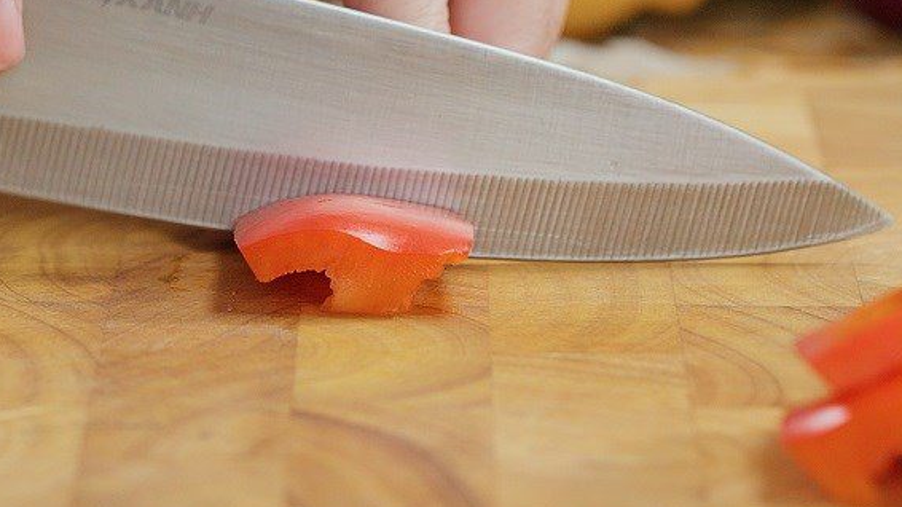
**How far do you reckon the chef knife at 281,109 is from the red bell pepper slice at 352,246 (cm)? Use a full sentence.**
A string stretched from the chef knife at 281,109 to the red bell pepper slice at 352,246 would measure 2.9 cm.

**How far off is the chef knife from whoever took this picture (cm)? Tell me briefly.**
The scene depth at the chef knife is 48.5 cm.

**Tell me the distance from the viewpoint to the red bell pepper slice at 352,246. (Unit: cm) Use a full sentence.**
The red bell pepper slice at 352,246 appears at a camera distance of 46.9 cm.

